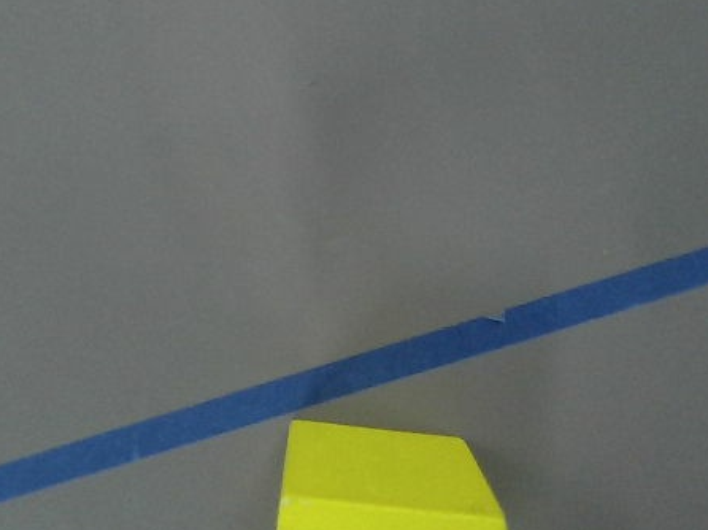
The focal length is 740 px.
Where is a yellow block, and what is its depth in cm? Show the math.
Location: (359, 483)
Edge pixels: (283, 480), (484, 480)
Apparent size = 484 - 283 = 201 px
Physical size: about 4.9 cm
Depth = focal length * physical size / apparent size = 740 * 4.9 / 201 = 18.0 cm
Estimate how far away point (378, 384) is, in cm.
20.6
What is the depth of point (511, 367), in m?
0.205
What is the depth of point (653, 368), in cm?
20.5
